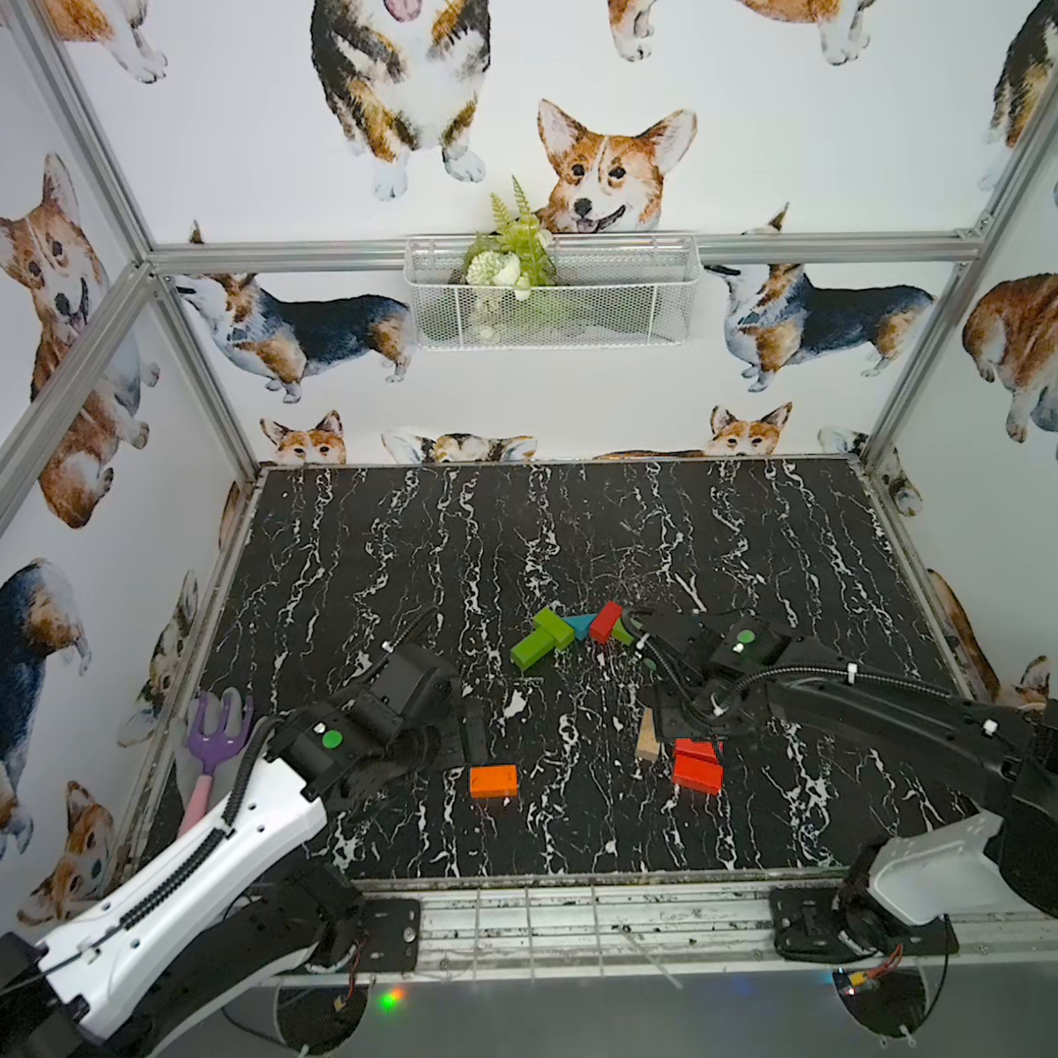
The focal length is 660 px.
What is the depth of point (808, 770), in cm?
87.9
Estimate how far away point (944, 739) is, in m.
0.471
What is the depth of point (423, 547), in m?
1.122
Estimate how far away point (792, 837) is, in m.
0.825
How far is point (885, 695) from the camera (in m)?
0.508
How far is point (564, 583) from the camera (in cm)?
107.4
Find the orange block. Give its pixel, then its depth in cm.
(488, 782), 85.1 cm
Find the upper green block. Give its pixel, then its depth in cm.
(555, 628), 99.0 cm
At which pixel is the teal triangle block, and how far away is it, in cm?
(579, 624), 99.1 cm
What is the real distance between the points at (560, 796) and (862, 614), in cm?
55.4
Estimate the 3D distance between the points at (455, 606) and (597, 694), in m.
0.265
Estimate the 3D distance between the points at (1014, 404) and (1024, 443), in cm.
6.0
